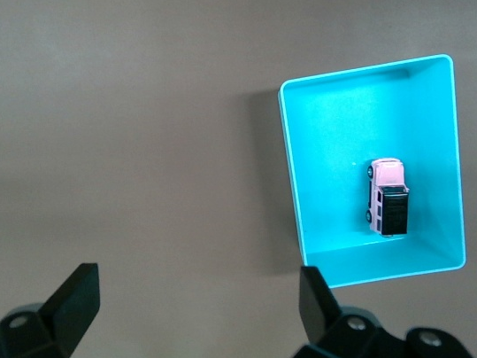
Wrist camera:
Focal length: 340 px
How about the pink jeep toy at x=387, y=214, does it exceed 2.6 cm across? Yes.
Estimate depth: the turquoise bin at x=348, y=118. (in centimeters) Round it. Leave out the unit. 57
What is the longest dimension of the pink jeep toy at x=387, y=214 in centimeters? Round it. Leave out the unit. 12
